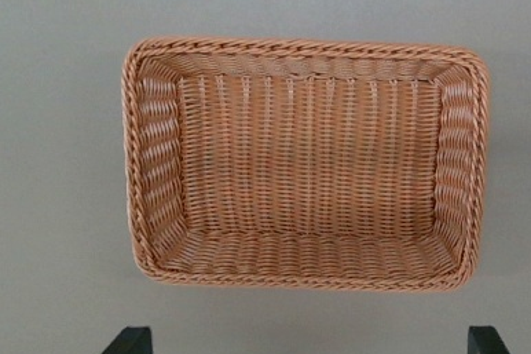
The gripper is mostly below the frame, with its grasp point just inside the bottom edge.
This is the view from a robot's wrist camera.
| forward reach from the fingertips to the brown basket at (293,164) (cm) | 40.3 |
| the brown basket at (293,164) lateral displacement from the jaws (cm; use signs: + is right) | -4.5 |
